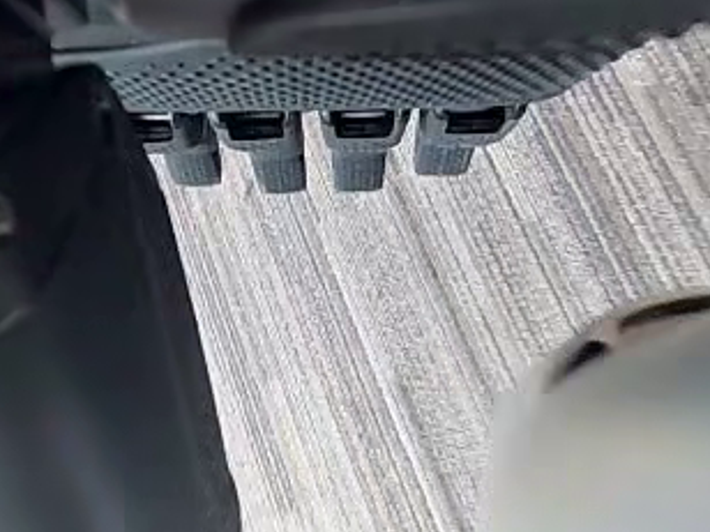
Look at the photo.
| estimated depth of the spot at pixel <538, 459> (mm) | 70 |
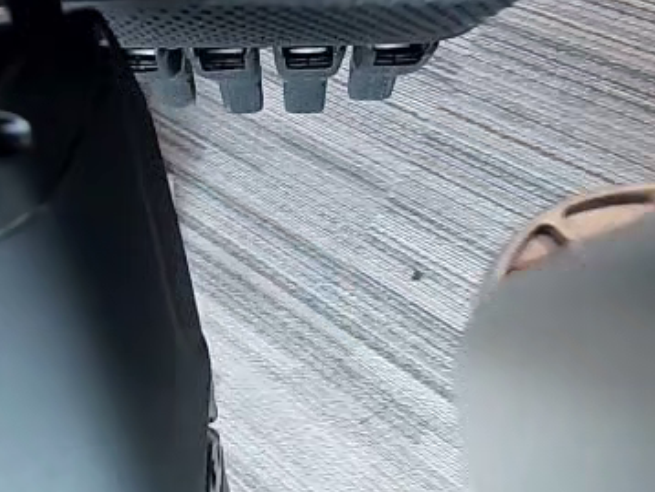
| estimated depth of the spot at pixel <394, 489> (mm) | 604 |
